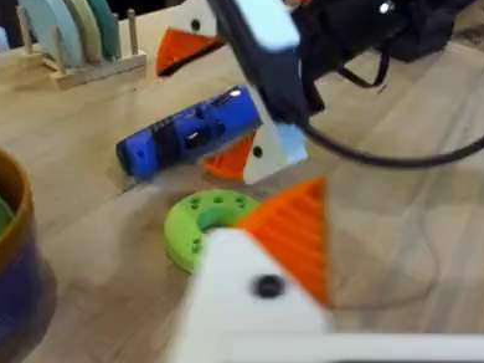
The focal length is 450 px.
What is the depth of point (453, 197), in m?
0.491
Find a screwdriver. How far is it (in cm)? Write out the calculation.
Location: (190, 132)
Endpoints: (177, 111), (198, 158)
Apparent size = sqrt((198 - 177)^2 + (158 - 111)^2) = 51 px
Real size ≈ 5.1 cm
Depth = focal length * real size / apparent size = 450 * 5.1 / 51 = 45.0 cm
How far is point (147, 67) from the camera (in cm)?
61.3
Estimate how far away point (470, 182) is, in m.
0.523
